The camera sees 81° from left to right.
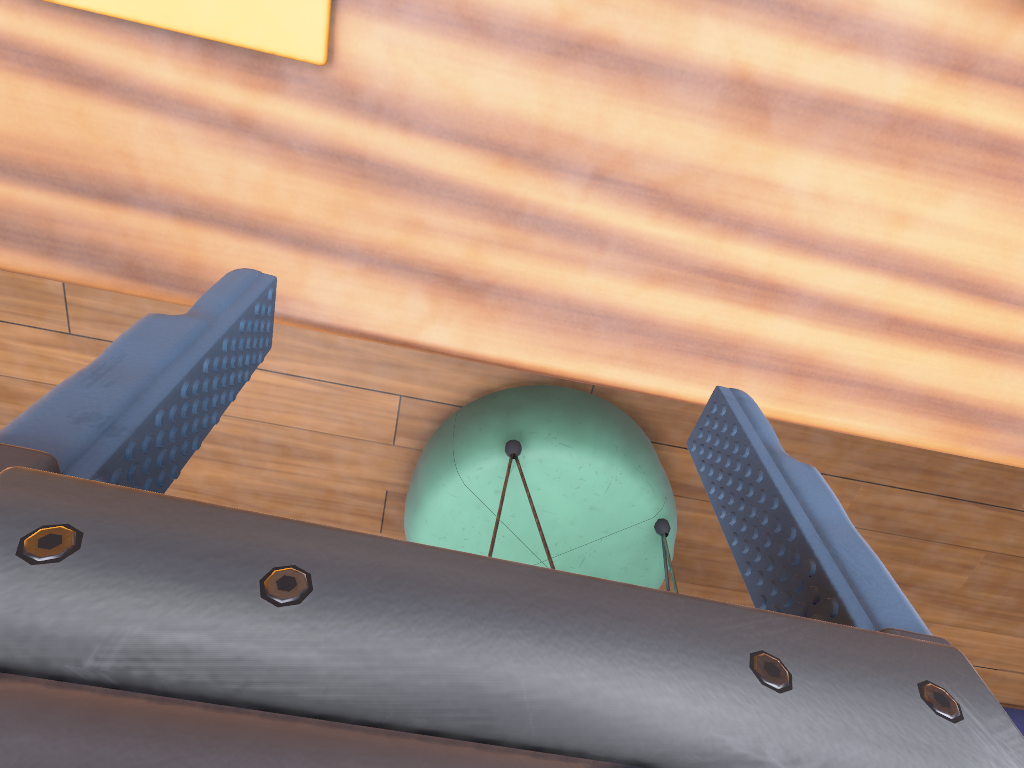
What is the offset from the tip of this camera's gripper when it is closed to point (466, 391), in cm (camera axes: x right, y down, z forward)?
(-8.7, 1.9, 104.1)

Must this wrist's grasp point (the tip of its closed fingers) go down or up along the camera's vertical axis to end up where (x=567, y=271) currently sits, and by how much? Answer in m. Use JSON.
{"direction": "up", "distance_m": 0.054}

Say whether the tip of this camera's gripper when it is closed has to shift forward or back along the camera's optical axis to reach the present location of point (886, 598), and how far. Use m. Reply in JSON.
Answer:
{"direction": "back", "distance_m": 0.054}

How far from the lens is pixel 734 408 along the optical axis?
146mm

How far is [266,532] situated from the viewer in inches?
2.40

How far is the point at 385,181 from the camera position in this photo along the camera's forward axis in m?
0.294

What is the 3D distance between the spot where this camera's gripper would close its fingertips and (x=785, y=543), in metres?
0.076

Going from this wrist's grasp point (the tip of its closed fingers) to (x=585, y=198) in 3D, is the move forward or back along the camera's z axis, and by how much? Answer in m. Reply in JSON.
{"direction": "forward", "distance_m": 0.145}

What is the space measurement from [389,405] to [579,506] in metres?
0.433

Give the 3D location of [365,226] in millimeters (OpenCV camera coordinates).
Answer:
(-74, -80, 304)

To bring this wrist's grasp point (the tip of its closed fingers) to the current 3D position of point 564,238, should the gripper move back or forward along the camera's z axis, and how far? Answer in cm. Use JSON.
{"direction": "forward", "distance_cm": 15.4}

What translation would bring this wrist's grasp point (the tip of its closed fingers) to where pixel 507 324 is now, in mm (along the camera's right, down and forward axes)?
(1, -28, 175)

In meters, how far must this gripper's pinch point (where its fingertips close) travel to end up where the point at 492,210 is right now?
0.169

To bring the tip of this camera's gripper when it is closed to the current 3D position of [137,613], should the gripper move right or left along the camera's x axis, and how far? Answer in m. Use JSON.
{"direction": "left", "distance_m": 0.028}

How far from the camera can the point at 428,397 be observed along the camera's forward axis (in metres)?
1.200

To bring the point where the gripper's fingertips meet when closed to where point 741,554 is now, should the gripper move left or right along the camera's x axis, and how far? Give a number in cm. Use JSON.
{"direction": "right", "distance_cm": 5.2}

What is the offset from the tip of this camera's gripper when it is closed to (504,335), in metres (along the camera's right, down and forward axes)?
(-0.001, -0.022, 0.178)

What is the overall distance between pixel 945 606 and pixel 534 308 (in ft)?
5.400

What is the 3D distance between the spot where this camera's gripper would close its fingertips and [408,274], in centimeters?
17.8

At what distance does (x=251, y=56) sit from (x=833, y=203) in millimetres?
284
